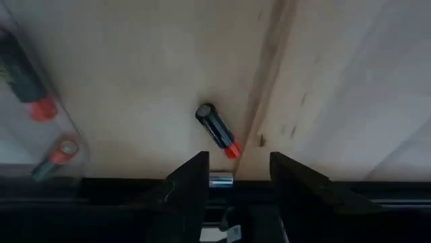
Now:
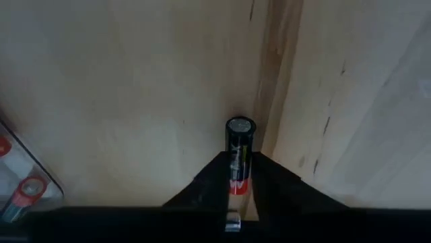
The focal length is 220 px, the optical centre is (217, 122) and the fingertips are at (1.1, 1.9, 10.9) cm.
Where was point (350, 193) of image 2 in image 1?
[315, 155]
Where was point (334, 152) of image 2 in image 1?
[307, 122]
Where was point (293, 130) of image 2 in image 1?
[280, 102]
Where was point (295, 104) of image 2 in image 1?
[283, 82]
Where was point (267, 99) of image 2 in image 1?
[263, 78]
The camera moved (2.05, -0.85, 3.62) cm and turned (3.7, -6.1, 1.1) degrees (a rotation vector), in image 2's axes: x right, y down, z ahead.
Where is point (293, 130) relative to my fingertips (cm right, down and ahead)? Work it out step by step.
In image 1: (280, 102)
Lens distortion: small
With the camera's turn undone = (280, 102) rotated by (-3.7, 6.1, -1.1) degrees = (306, 114)
Parallax in y = 114 - 130 = -16 px
Pixels from centre = 114 - 122 = -8 px
Depth = (focal length * move down - pixels from centre * move ahead) / parallax = (220 * (-0.85) - (-8) * 3.62) / (-16) = (-187 - (-28.96)) / (-16) = -158.04 / (-16) = 9.9 cm
Right of the camera = (x - centre x) * depth / focal length = (293 - 217) * 9.9 / 220 = 3.4 cm
Down from the camera = (y - centre y) * depth / focal length = (130 - 122) * 9.9 / 220 = 0.4 cm
Offset = (right, down, depth) - fingertips = (3.4, 0.4, 9.9) - (1.1, 1.9, 10.9) = (2.3, -1.5, -1.0) cm
Between the fingers? maybe
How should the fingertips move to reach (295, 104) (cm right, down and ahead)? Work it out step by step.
In image 1: (283, 82)
Lens distortion: small
With the camera's turn undone = (283, 82) rotated by (-3.7, 6.1, -1.1) degrees = (308, 94)
Parallax in x = 308 - 295 = 13 px
Pixels from centre = 308 - 217 = 91 px
Depth = (focal length * move right - pixels from centre * move ahead) / parallax = (220 * 2.05 - 91 * 3.62) / 13 = (451 - 329.42) / 13 = 121.58 / 13 = 9.4 cm
Right of the camera = (x - centre x) * depth / focal length = (295 - 217) * 9.4 / 220 = 3.3 cm
Down from the camera = (y - centre y) * depth / focal length = (104 - 122) * 9.4 / 220 = -0.8 cm
Offset = (right, down, depth) - fingertips = (3.3, -0.8, 9.4) - (1.1, 1.9, 10.9) = (2.2, -2.7, -1.5) cm
Between the fingers? no
